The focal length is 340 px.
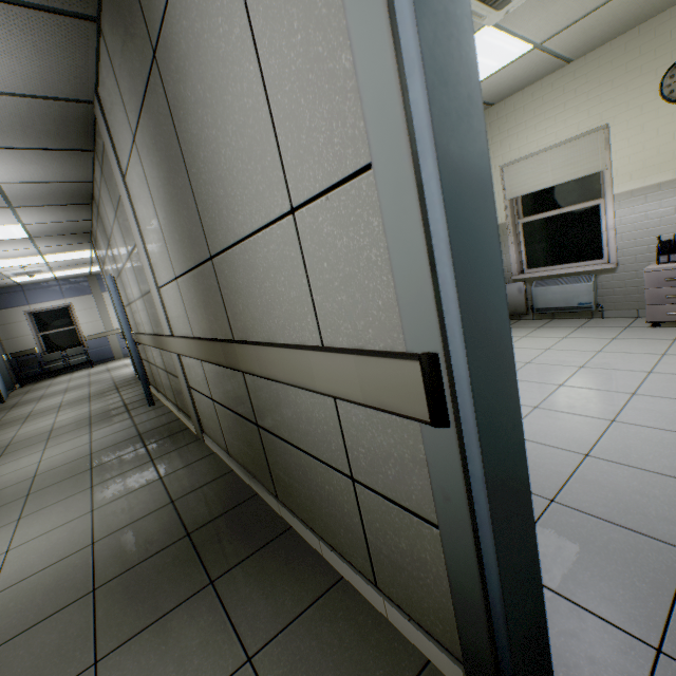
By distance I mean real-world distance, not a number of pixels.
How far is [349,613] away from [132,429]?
4.03 metres

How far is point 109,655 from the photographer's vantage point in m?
1.46

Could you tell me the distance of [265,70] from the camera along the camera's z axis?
1018 millimetres

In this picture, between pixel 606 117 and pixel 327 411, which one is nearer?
pixel 327 411

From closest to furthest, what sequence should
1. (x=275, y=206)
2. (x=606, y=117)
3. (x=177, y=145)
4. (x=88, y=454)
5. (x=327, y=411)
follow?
(x=275, y=206)
(x=327, y=411)
(x=177, y=145)
(x=88, y=454)
(x=606, y=117)

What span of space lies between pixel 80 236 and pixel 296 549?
26.6 ft

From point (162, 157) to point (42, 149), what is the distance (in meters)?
2.73

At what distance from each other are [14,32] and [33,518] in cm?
348

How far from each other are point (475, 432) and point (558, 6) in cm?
433

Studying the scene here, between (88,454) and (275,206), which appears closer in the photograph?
(275,206)

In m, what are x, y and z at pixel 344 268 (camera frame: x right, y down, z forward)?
(0.02, -0.20, 0.99)

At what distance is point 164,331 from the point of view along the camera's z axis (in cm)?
348

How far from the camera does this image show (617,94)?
4.00 metres

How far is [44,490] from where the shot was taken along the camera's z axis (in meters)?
3.18

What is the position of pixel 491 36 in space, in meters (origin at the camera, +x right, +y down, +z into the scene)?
(1.51, -2.96, 3.31)

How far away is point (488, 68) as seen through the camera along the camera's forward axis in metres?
3.91

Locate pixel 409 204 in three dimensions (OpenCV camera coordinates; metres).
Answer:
(0.15, -0.28, 0.71)

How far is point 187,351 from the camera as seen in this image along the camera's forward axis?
2771 mm

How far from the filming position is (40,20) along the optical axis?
212cm

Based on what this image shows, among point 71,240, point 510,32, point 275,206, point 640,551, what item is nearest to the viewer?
point 275,206

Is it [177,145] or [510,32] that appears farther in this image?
[510,32]

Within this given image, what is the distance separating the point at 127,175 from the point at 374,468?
3225 millimetres

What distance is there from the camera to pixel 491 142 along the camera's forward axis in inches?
205
